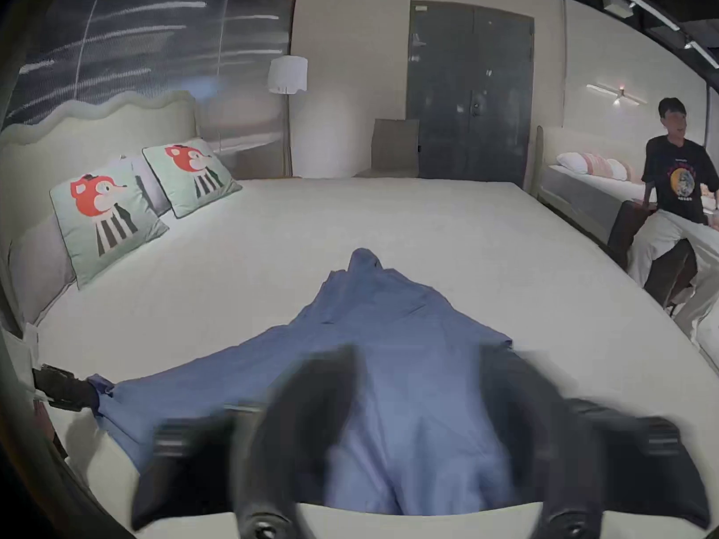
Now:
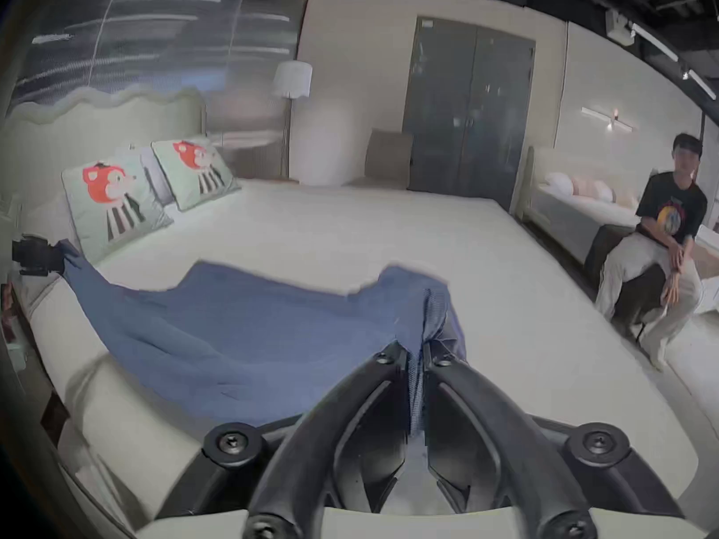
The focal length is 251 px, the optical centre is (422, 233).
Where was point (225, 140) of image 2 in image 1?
[223, 147]
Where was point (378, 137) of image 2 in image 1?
[383, 126]
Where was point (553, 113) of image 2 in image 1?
[558, 92]
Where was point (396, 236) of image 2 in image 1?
[416, 224]
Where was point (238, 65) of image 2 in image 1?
[230, 66]
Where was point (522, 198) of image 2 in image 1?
[535, 181]
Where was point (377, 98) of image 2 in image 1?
[377, 89]
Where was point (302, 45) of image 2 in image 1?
[294, 43]
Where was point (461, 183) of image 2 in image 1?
[470, 169]
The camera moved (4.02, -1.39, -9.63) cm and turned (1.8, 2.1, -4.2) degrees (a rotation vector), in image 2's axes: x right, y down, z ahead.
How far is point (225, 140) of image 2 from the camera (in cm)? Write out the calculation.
In image 1: (223, 147)
Lens distortion: too large to triangulate
Estimated depth: about 151.6 cm
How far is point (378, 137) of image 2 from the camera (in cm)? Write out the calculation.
In image 1: (383, 126)
Lens distortion: too large to triangulate
Estimated depth: about 196.3 cm
